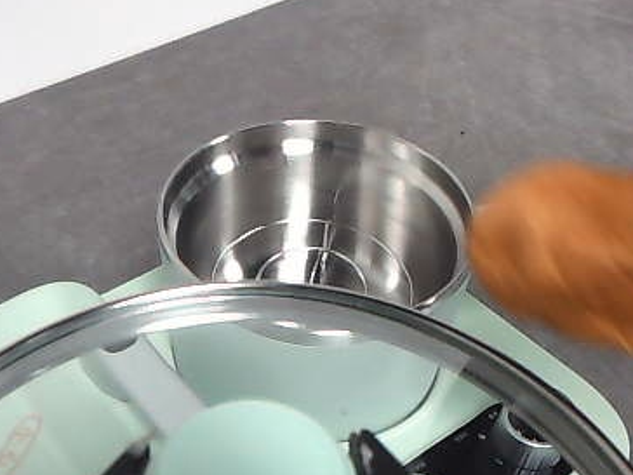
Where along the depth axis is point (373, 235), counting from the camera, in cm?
45.8 cm

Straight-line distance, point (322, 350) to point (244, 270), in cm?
11.0 cm

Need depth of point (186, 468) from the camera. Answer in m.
0.098 m

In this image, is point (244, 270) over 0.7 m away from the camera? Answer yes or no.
No

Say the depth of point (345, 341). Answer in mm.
338 mm

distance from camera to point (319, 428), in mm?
105 mm

